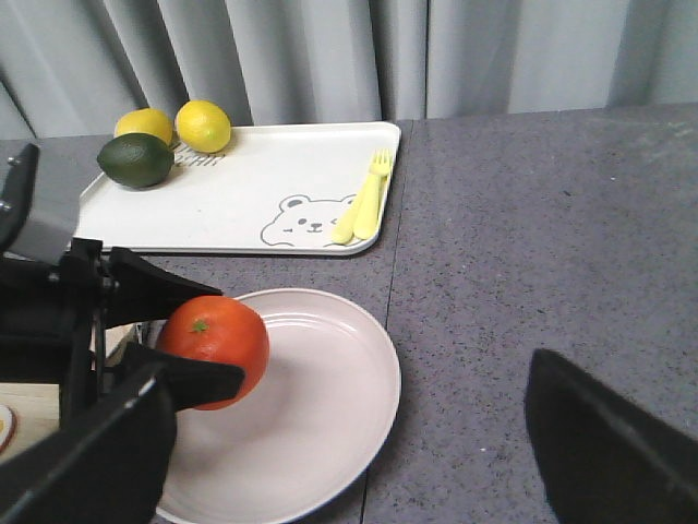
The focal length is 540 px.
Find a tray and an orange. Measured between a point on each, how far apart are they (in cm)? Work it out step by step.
Tray: at (251, 186), depth: about 64.2 cm
Orange: at (213, 349), depth: about 31.7 cm
Difference across the image: about 13.9 cm
Depth difference = 64.2 - 31.7 = 32.5 cm
Distance = sqrt(difference across the image^2 + depth difference^2) = sqrt(13.9^2 + 32.5^2) = 35.3 cm
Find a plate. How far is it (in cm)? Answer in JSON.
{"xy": [316, 436], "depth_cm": 36.8}
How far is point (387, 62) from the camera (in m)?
0.710
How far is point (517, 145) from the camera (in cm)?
64.0
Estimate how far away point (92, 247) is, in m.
0.306
